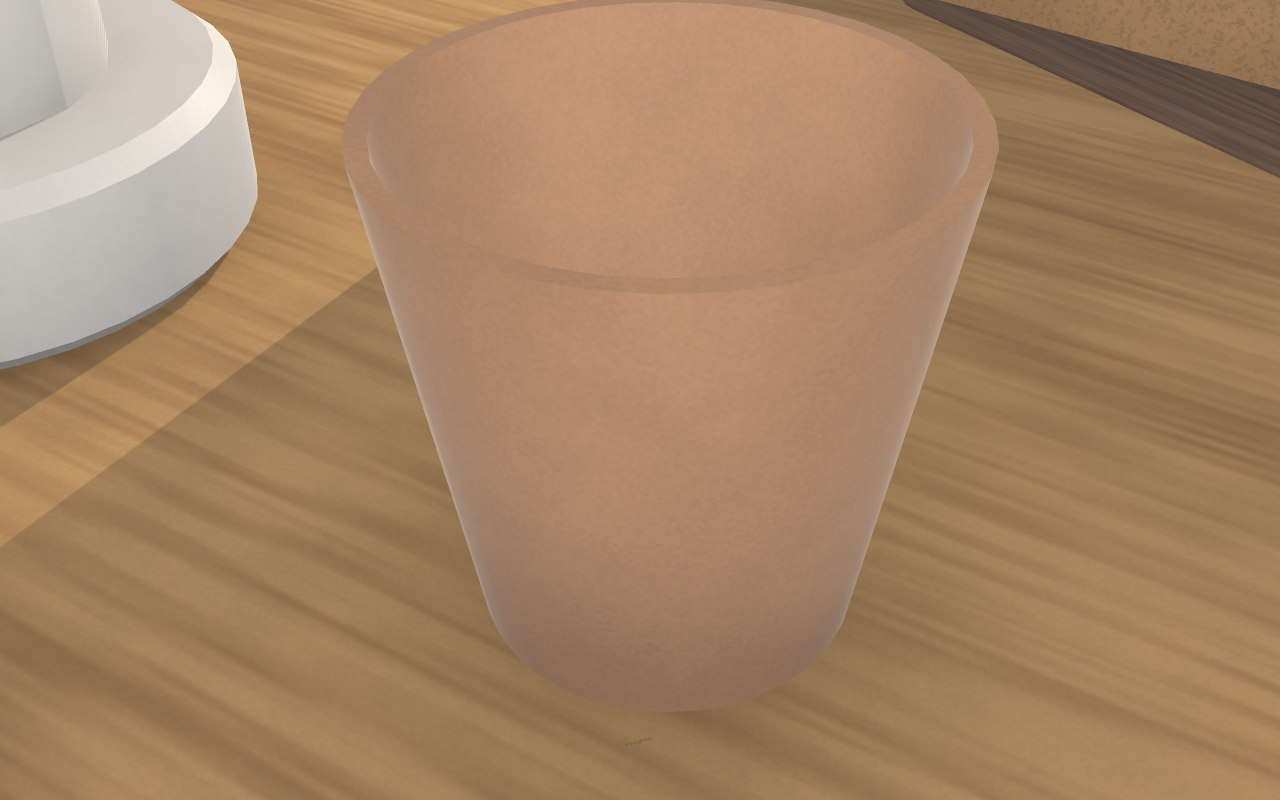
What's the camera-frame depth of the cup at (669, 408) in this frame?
That's 16.6 cm.
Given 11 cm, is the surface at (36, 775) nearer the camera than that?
nope
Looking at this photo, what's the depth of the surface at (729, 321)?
Looks like 15.7 cm.
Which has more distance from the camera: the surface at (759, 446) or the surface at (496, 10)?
The surface at (496, 10) is the farther one.
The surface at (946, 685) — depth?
Around 21.3 cm.
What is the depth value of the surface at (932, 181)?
I'd estimate 19.7 cm.
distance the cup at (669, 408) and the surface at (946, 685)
The distance is about 7.3 cm.
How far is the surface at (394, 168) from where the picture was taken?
Somewhere near 19.4 cm.
